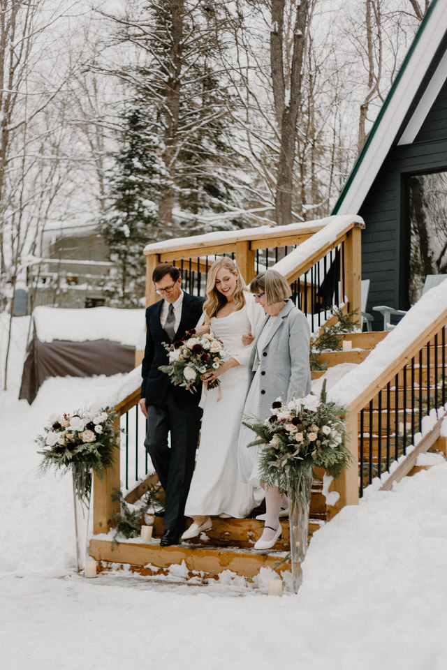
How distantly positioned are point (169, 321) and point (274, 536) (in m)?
1.64

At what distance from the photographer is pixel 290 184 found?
453 inches

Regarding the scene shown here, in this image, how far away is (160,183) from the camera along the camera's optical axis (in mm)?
16031

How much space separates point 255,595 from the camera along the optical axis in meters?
3.63

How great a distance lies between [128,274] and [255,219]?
446 cm

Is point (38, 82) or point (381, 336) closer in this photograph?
point (381, 336)

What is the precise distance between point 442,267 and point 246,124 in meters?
7.19

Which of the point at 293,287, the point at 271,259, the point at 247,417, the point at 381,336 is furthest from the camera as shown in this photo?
the point at 271,259

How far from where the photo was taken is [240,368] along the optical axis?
4500 millimetres

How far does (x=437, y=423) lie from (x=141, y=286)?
1294 cm

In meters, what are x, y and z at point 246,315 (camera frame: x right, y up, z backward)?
(0.16, 0.14, -4.57)

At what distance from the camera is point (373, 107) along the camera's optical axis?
18.5 meters

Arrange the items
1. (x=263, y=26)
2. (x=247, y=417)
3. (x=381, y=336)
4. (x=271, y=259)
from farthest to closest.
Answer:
(x=271, y=259), (x=263, y=26), (x=381, y=336), (x=247, y=417)

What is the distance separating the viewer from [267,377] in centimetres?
420

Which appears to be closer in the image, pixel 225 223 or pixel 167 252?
pixel 167 252

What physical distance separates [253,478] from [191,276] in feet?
11.2

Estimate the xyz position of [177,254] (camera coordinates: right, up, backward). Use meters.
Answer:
(-0.50, 0.87, -7.20)

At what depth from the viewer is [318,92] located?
16203mm

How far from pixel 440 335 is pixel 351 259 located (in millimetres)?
1131

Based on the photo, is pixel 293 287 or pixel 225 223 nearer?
pixel 293 287

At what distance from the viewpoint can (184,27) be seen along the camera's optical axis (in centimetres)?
1658

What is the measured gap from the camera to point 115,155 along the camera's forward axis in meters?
16.2

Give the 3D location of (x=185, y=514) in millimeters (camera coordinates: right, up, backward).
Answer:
(-253, -1197, -4434)
